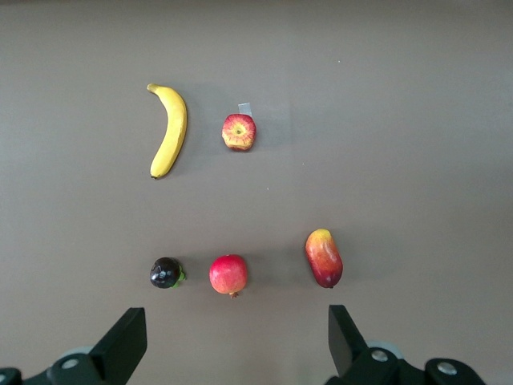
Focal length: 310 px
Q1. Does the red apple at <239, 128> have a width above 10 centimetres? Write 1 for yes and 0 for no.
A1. 0

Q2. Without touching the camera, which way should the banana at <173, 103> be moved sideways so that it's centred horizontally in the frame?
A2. right

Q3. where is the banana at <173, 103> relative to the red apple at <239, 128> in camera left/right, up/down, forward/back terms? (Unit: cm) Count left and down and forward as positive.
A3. (13.2, -5.5, 2.5)

